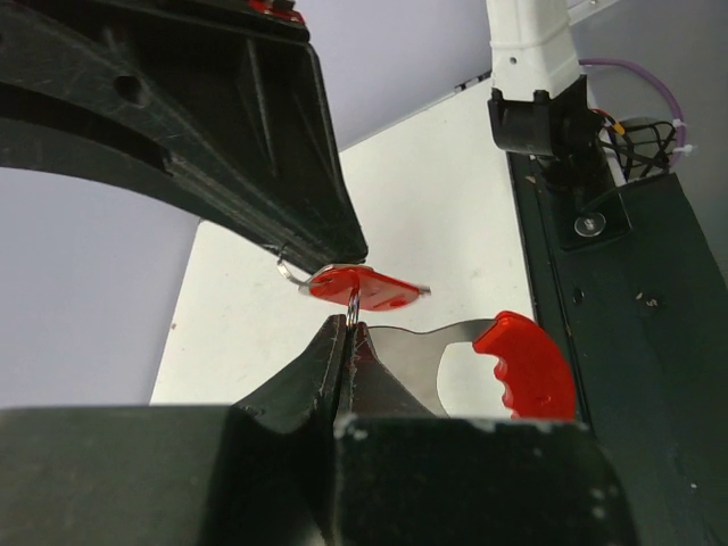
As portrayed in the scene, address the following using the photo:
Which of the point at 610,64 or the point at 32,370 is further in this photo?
the point at 32,370

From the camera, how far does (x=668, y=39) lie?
52.3 cm

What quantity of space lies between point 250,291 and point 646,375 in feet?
1.961

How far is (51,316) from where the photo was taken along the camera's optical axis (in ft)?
2.368

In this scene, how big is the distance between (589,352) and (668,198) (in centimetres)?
17.4

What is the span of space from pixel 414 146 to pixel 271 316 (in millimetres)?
354

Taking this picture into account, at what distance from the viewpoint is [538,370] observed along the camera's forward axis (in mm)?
162

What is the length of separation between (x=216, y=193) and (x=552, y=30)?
356 mm

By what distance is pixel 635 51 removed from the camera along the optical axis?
54.3 cm

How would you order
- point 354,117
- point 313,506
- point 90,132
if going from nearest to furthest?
point 313,506, point 90,132, point 354,117

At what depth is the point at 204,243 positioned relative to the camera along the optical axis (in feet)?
3.157

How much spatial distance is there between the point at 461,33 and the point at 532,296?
0.440m

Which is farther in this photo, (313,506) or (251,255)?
(251,255)

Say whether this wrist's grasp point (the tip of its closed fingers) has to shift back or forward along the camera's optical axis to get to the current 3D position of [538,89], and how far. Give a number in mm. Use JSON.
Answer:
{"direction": "forward", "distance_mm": 240}

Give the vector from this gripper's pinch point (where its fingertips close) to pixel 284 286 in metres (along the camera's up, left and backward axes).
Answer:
(0.004, 0.121, -0.586)

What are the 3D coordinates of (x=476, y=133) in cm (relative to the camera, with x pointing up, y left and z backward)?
(20.7, -16.4, -63.8)

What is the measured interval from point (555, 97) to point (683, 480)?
331 millimetres

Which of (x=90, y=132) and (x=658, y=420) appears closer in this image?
(x=90, y=132)

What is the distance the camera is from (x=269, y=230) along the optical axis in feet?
0.444

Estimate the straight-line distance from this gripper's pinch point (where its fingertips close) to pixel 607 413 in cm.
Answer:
34.5

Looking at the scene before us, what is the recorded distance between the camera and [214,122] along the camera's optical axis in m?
0.124

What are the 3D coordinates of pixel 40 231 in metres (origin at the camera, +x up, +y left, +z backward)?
(0.079, 0.541, -0.744)

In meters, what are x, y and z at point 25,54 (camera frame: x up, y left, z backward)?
(0.052, 0.078, -0.103)

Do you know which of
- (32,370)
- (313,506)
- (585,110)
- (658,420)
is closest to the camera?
(313,506)

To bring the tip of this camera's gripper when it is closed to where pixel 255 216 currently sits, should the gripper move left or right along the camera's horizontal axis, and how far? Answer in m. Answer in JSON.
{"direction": "left", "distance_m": 0.026}

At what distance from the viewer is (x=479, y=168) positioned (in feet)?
1.982

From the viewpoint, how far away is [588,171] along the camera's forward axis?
482 millimetres
